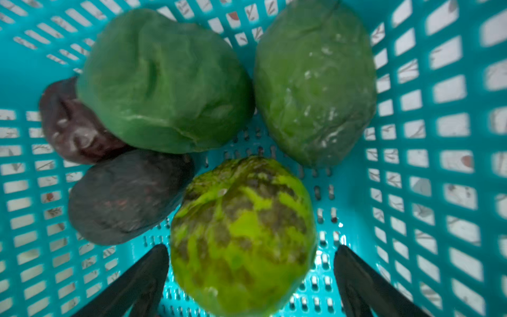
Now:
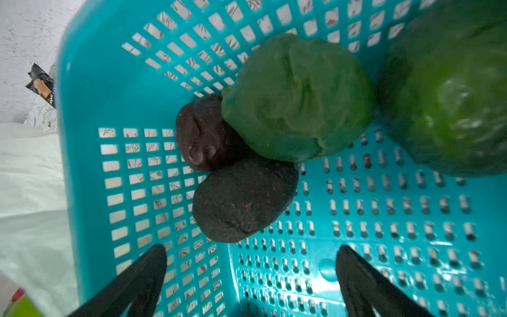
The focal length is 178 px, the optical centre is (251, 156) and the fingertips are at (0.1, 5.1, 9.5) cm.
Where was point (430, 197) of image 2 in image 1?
[307, 187]
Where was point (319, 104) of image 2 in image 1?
[169, 90]
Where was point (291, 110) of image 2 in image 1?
[134, 94]
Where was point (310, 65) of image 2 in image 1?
[162, 48]
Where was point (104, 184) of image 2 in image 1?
out of view
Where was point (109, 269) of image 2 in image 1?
out of view
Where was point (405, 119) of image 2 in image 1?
[262, 111]
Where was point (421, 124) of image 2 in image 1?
[270, 117]
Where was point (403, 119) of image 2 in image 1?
[262, 112]
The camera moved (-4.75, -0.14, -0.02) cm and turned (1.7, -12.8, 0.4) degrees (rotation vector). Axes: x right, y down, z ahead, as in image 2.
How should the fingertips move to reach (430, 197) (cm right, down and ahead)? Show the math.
Same point in image 1: (307, 187)
Lens distortion: small
With the camera's turn undone = (307, 187) rotated by (-1.7, 12.8, -0.4) degrees = (356, 195)
Shift in x = 356 − 430 = -74 px
Pixels from centre = 356 − 251 = 105 px
Depth = (focal length × move right − pixels from centre × move ahead) / shift = (178 × (-4.75) − 105 × (-0.02)) / (-74) = (-845.5 − (-2.1)) / (-74) = -843.4 / (-74) = 11.4 cm
Right of the camera ≈ 11.6 cm
Down from the camera ≈ 2.5 cm
Offset = (right, down, depth) − fingertips = (11.6, 2.5, 11.4) − (0.1, 5.1, 9.5) = (11.5, -2.6, 1.9) cm
Between the fingers? no
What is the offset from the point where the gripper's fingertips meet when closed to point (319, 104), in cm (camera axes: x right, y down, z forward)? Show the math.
Same point in image 1: (169, 90)
Lens distortion: small
With the camera's turn undone = (169, 90) rotated by (-1.7, 12.8, -0.4) degrees = (214, 101)
Shift in x = 214 − 319 = -105 px
Pixels from centre = 214 − 251 = -37 px
Depth = (focal length × move right − pixels from centre × move ahead) / shift = (178 × (-4.75) − (-37) × (-0.02)) / (-105) = (-845.5 − 0.74) / (-105) = -846.24 / (-105) = 8.1 cm
Right of the camera ≈ 3.1 cm
Down from the camera ≈ -2.2 cm
Offset = (right, down, depth) − fingertips = (3.1, -2.2, 8.1) − (0.1, 5.1, 9.5) = (3.0, -7.3, -1.4) cm
Between the fingers? no
